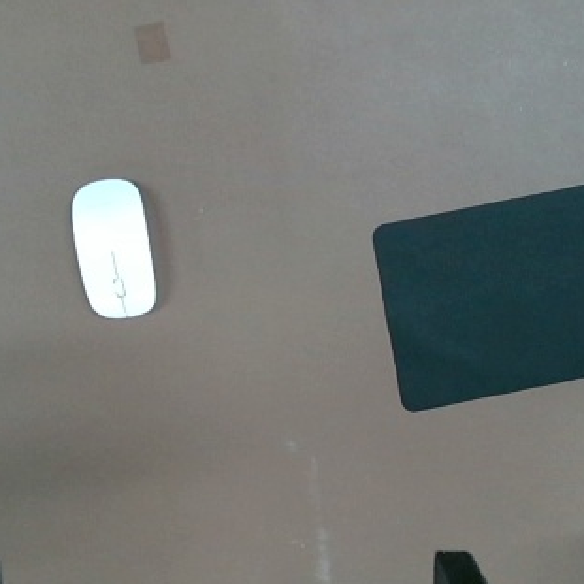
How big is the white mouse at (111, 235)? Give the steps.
Real size ≈ 11.1 cm
Opposite edges: (102, 179), (124, 317)
Size in the image = √((124 - 102)² + (317 - 179)²) = 140 px
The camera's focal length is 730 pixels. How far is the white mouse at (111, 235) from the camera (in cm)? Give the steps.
Distance from the camera = focal length · real size / size in the image = 730 · 11.1 / 140 = 57.9 cm
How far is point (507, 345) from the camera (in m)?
0.616
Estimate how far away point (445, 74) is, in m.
0.582
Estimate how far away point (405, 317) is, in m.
0.611
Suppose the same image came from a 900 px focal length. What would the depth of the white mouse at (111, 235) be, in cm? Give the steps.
Distance from the camera = focal length · real size / size in the image = 900 · 11.1 / 140 = 71.4 cm
